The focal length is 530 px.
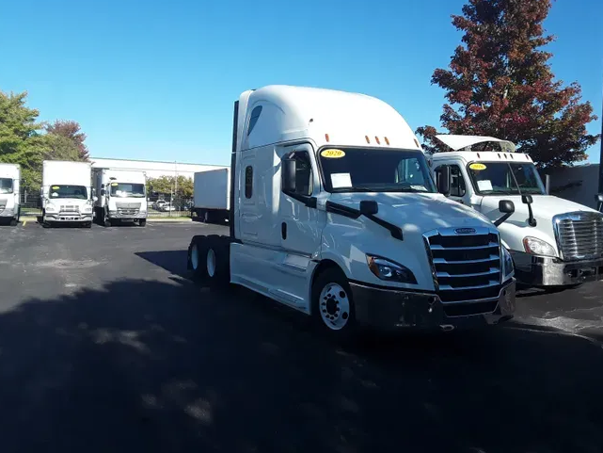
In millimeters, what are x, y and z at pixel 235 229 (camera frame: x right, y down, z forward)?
(-1129, 48, 9048)

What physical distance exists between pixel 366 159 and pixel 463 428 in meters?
3.78

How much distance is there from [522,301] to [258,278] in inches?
183

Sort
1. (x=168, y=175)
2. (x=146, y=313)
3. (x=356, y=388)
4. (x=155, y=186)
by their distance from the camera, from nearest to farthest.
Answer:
(x=356, y=388) < (x=146, y=313) < (x=155, y=186) < (x=168, y=175)

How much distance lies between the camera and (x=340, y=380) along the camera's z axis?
5.18 metres

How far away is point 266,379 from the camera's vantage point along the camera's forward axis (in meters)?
5.16

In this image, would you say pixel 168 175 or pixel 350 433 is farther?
pixel 168 175

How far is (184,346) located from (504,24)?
1566 centimetres

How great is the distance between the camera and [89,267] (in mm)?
12625

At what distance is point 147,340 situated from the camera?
6.42 metres

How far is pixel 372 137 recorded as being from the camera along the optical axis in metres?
7.20

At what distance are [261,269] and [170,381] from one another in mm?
3171

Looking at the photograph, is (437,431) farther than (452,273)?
No

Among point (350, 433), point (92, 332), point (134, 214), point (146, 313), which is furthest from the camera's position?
point (134, 214)

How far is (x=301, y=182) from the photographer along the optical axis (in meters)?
7.01

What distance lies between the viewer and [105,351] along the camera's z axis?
5934 millimetres

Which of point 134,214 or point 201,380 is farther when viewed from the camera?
point 134,214

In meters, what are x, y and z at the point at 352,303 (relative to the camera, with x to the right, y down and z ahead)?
(0.57, 0.87, 5.94)

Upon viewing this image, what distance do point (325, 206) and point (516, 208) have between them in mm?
4339

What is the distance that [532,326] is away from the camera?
7.45 meters

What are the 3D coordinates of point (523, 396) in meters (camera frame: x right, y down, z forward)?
(2.04, 1.57, 4.84)

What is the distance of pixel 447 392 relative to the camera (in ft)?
16.1

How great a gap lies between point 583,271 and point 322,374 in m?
5.47
